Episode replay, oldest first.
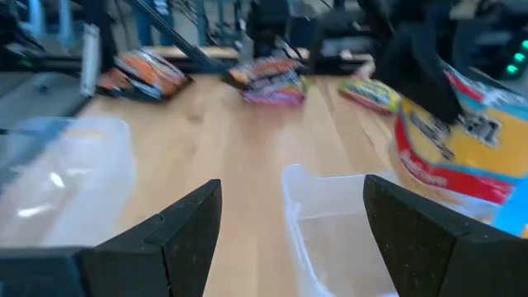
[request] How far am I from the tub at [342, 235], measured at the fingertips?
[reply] 225 millimeters, roughly.
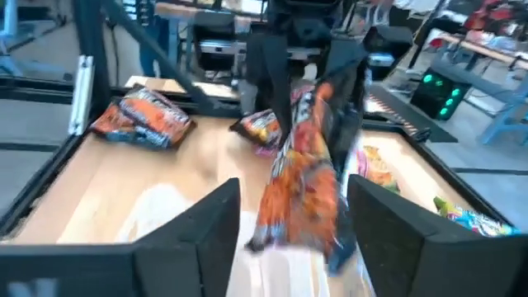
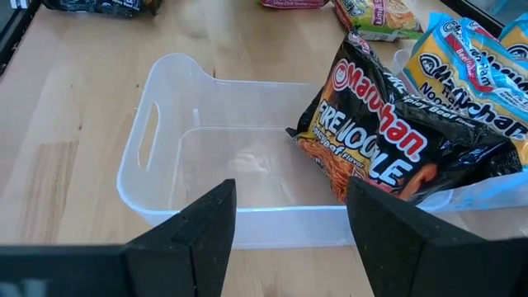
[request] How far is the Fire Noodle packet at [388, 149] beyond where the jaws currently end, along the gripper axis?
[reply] About 53 millimeters along the axis.
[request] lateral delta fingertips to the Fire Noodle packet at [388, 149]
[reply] 64 millimeters to the right.
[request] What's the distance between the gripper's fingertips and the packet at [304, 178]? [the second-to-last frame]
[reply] My estimate: 32 millimeters.
